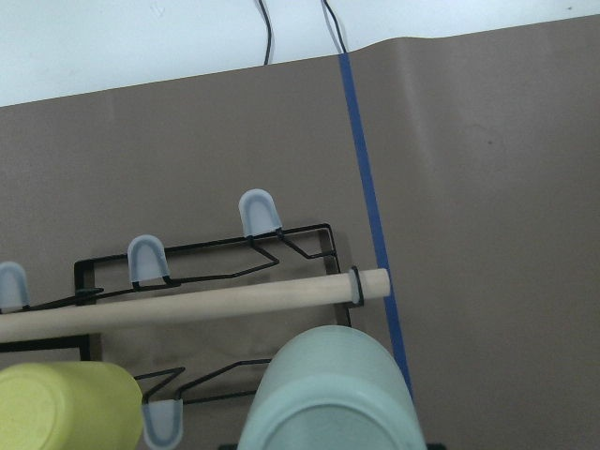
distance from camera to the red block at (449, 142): Can't see any red block
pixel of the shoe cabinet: No shoe cabinet in this image
